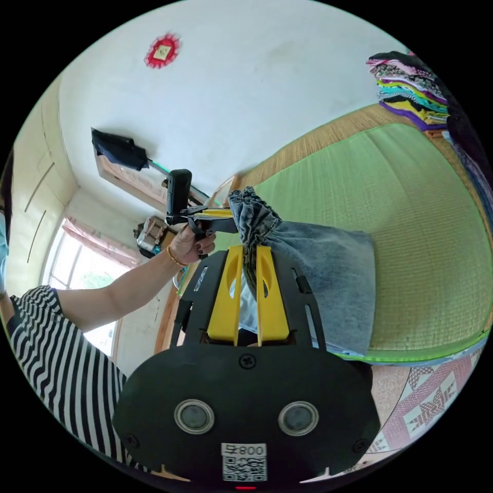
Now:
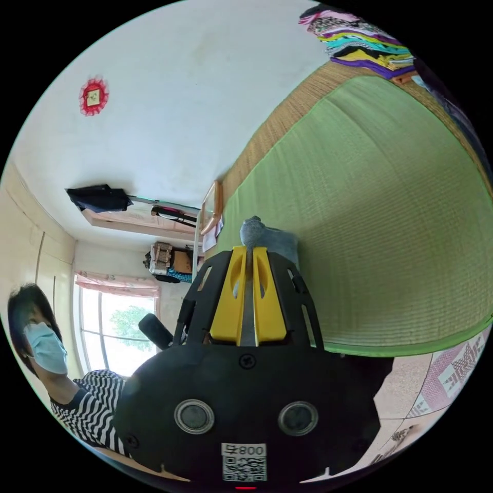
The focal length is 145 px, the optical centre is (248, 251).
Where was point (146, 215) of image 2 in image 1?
[155, 184]
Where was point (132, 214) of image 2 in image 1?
[142, 179]
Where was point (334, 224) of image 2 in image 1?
[347, 230]
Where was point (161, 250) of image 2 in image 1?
[155, 225]
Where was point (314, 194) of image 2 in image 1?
[333, 203]
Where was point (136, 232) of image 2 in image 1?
[139, 198]
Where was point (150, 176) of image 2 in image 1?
[176, 147]
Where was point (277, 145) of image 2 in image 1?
[308, 157]
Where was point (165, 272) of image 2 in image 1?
[151, 248]
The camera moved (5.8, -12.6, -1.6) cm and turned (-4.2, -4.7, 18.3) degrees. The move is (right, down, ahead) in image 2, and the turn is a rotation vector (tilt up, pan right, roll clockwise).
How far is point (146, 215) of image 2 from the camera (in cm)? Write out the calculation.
Match in image 1: (155, 184)
Lens distortion: too large to triangulate
Depth by eye ≈ 213.6 cm
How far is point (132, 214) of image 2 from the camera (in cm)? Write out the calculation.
Match in image 1: (142, 179)
Lens distortion: too large to triangulate
Depth by eye ≈ 206.6 cm
